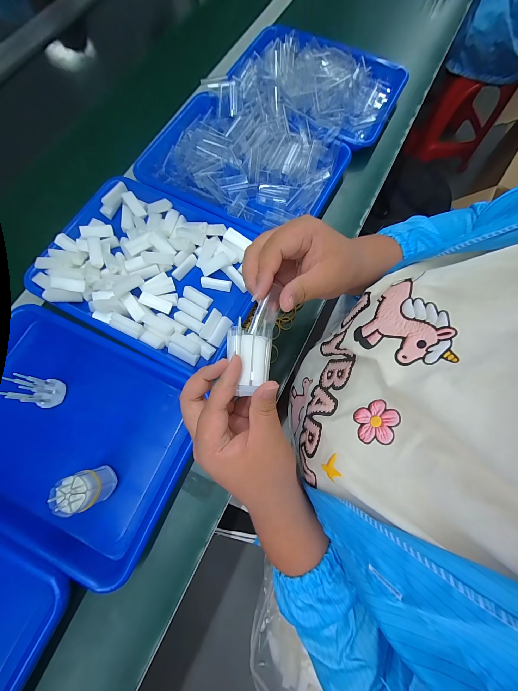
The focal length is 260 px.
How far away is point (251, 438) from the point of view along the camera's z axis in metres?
0.21

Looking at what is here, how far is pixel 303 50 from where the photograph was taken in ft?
1.59

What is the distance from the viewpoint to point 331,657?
0.22 metres

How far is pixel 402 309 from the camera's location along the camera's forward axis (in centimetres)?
20.6

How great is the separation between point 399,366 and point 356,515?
0.11 meters

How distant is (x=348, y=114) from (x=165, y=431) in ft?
2.17

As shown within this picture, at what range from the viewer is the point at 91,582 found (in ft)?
0.93

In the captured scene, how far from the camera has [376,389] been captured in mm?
219

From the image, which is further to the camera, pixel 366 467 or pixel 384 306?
pixel 384 306

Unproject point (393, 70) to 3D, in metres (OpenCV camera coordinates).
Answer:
(0.283, -0.581, 0.540)

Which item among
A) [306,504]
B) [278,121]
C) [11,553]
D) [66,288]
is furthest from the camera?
[278,121]

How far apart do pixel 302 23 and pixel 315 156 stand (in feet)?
2.04

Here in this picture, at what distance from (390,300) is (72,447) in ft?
1.40

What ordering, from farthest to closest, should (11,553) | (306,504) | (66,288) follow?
(66,288)
(11,553)
(306,504)

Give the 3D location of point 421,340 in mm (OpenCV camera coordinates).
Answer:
(127, -4, 199)

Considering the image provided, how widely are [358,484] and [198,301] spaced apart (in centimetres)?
31.3

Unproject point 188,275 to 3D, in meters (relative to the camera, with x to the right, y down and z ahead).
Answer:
(-0.113, -0.113, 0.412)

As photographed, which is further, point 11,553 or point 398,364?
point 11,553

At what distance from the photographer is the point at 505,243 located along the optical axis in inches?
7.08

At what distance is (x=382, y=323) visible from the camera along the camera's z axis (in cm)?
21.6

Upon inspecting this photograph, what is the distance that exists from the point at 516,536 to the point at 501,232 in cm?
18.3

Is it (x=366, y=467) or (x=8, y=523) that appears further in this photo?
(x=8, y=523)

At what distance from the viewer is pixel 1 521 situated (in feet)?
1.00
